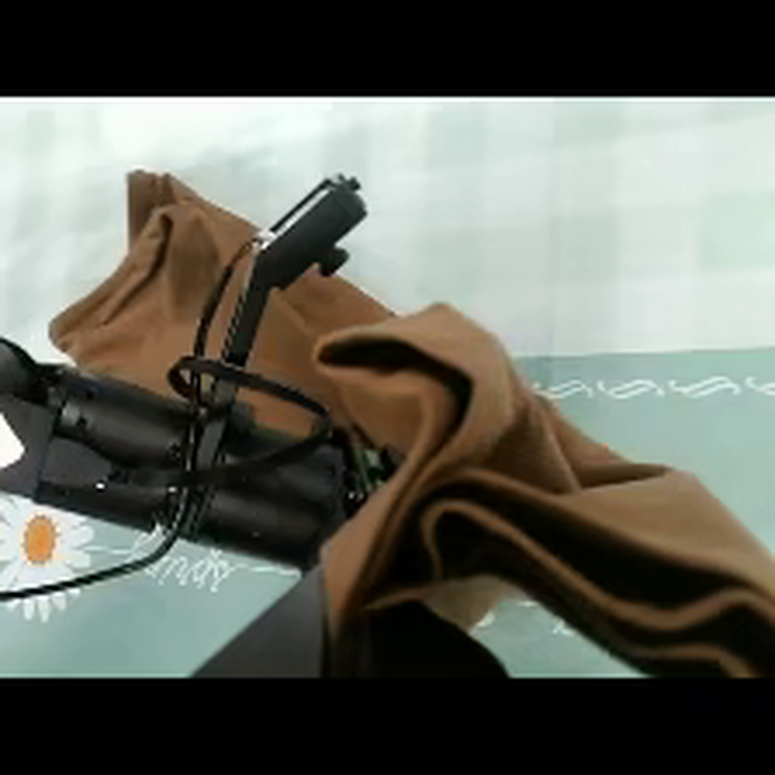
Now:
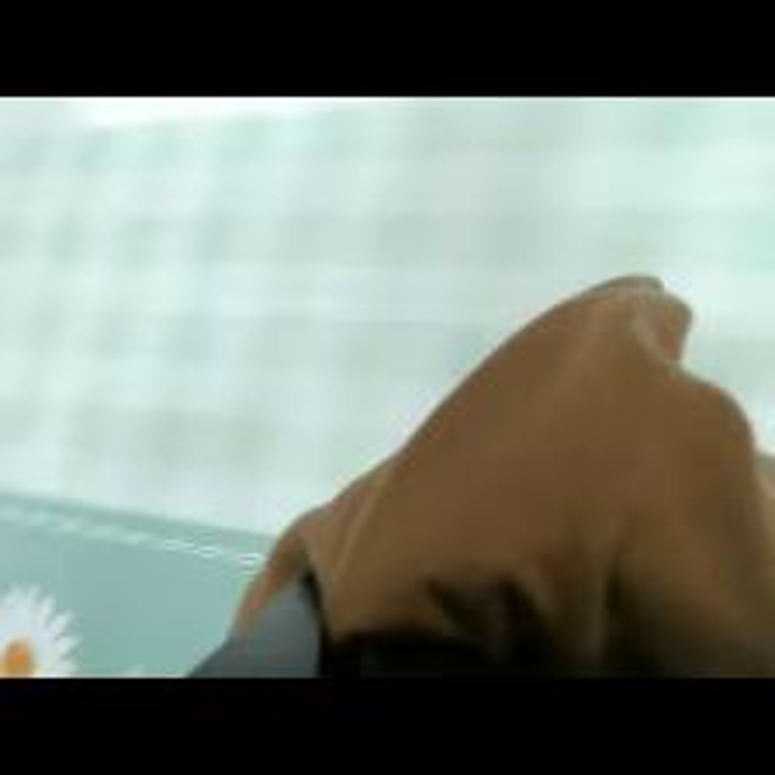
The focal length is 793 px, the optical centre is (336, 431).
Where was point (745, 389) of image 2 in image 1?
out of view
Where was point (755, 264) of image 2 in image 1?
out of view
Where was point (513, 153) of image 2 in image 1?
out of view
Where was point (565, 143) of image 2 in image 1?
out of view
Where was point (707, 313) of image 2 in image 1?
out of view
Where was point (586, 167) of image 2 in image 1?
out of view
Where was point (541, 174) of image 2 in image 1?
out of view
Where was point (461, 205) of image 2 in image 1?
out of view
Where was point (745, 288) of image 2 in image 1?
out of view
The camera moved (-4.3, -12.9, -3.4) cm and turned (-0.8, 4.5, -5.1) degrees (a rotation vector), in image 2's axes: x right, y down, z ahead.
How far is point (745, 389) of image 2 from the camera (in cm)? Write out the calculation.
Match in image 1: out of view, so can't triangulate
Depth ≈ 45.3 cm
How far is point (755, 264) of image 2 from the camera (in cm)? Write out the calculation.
Match in image 1: out of view, so can't triangulate
Depth ≈ 46.1 cm
